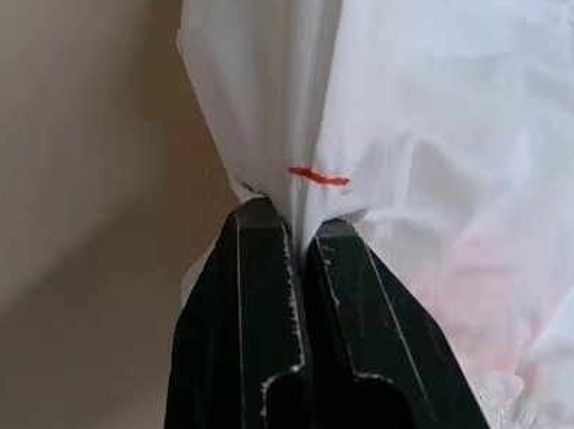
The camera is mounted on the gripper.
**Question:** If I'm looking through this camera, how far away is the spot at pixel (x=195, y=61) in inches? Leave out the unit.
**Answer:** 4

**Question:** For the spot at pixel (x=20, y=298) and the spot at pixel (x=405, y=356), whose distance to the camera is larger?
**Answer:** spot at pixel (x=20, y=298)

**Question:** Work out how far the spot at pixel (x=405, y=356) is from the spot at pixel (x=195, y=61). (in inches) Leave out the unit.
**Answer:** 2

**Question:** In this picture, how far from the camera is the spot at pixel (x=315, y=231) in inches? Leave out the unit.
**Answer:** 3

